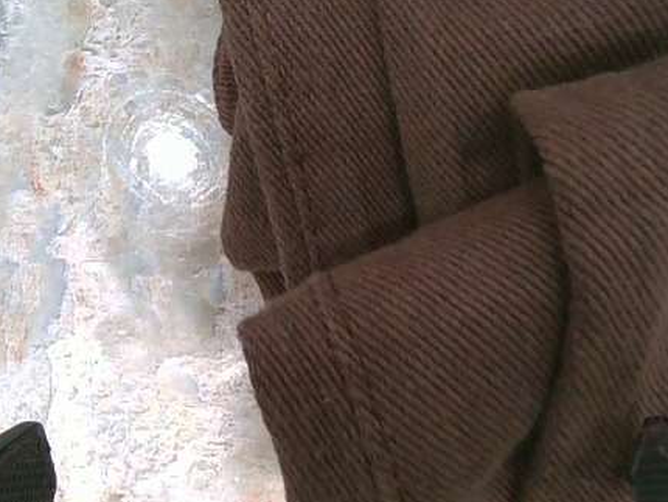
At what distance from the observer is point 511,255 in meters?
0.089

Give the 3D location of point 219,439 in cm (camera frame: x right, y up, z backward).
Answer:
(-2.8, -4.5, -14.7)

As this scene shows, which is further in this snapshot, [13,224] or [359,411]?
[13,224]

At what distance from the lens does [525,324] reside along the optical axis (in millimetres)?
86

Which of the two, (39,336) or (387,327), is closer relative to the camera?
(387,327)

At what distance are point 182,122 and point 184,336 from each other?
0.160 ft

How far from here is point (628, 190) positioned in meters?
0.083

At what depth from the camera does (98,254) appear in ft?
0.450

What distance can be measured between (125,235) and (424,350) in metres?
0.079

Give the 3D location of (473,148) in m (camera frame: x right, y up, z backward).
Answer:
(0.024, 0.018, -0.105)

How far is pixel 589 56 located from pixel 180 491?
133 millimetres

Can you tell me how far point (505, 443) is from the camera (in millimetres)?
90

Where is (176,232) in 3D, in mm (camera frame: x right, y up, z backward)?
(-35, 4, -135)

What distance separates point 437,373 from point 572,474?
3.1 cm

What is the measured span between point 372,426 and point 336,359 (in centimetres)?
1.0

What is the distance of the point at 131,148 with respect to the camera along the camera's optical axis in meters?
0.131

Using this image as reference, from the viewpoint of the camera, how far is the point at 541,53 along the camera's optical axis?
10.2 cm

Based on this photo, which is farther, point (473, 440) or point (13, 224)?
point (13, 224)

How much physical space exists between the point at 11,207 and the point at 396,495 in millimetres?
105

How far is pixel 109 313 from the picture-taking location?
0.140 metres

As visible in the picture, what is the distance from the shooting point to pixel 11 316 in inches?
5.59
